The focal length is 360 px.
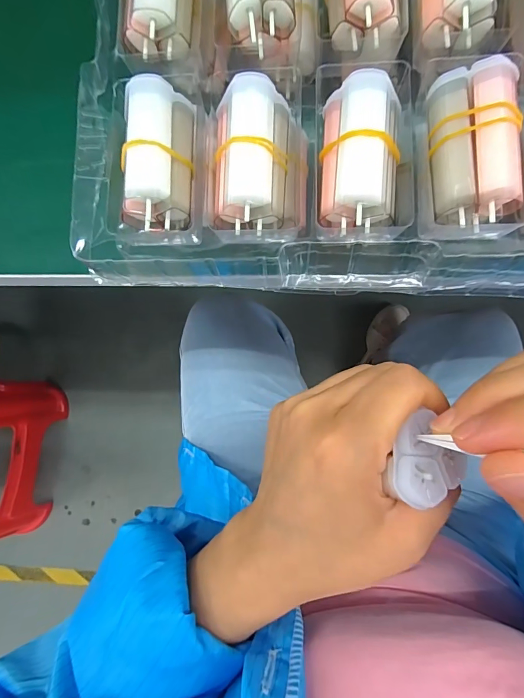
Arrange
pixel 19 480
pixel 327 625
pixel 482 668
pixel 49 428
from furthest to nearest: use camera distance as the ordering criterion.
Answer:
1. pixel 49 428
2. pixel 19 480
3. pixel 327 625
4. pixel 482 668

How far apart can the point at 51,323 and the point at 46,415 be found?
0.871ft

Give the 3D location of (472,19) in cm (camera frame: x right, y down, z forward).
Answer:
(10.5, -16.4, 18.2)

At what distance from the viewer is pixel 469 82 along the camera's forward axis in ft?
0.542

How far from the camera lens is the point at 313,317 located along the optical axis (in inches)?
36.00

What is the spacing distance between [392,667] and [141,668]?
11.6cm

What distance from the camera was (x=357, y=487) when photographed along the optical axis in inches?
5.29

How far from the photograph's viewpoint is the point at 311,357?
3.061 ft

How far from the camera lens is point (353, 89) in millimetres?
170

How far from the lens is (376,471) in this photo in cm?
13.4

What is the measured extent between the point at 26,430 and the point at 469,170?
905 millimetres

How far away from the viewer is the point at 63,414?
90.5 cm

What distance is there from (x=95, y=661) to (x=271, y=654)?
0.093m

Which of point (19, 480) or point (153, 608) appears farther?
point (19, 480)

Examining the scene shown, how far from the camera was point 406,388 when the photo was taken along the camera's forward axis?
0.141m

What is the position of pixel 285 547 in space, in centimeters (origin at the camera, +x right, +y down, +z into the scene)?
(1.0, 8.3, 15.3)

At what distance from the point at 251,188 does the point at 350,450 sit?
12.5cm

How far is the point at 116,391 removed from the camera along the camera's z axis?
922mm

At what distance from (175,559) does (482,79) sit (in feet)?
0.901

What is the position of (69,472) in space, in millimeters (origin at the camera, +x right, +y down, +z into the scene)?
(-470, 302, 891)

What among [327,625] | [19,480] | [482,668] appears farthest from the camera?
[19,480]

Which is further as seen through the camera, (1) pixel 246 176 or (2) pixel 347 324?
(2) pixel 347 324
